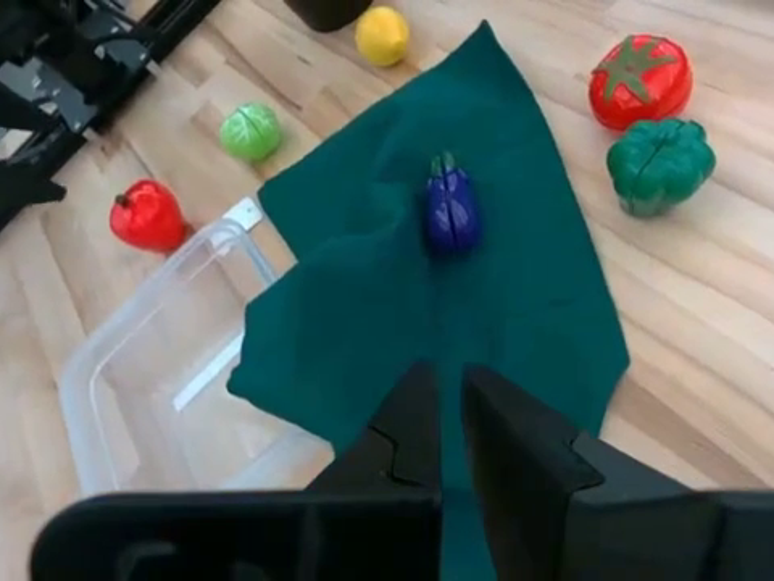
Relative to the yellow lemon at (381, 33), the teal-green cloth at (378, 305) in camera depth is closer.
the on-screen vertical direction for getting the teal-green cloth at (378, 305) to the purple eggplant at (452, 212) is up
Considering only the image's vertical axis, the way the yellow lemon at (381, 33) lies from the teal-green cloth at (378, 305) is up.
